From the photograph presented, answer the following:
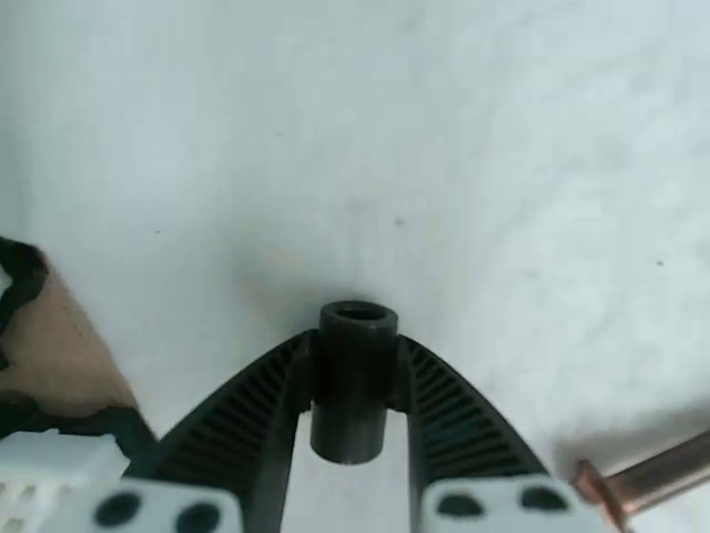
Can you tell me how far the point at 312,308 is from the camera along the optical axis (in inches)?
4.86

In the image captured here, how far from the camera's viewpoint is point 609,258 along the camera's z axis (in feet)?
0.39

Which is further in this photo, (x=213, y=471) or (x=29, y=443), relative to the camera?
(x=29, y=443)

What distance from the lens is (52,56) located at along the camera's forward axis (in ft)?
0.37

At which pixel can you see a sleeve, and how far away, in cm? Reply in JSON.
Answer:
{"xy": [355, 390], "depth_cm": 11.6}

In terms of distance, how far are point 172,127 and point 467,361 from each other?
0.09 meters

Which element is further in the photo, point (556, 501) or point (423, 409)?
point (423, 409)

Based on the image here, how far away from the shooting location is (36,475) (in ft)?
0.38

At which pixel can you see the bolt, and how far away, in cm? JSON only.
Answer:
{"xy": [649, 479], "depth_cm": 12.2}

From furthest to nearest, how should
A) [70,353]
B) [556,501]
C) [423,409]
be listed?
[70,353] → [423,409] → [556,501]

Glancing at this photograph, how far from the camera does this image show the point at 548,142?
0.369ft

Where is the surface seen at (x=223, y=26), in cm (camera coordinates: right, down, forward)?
(-3.1, -5.2, 10.9)

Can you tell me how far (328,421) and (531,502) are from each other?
5.5 centimetres

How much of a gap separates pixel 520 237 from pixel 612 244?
2.1 cm

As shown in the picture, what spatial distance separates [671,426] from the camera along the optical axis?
126mm

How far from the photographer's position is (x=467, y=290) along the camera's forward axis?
0.12 m

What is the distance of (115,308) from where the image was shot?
0.408ft

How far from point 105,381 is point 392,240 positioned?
0.08 meters

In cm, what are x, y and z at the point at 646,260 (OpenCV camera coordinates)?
(6.6, -0.2, 11.7)
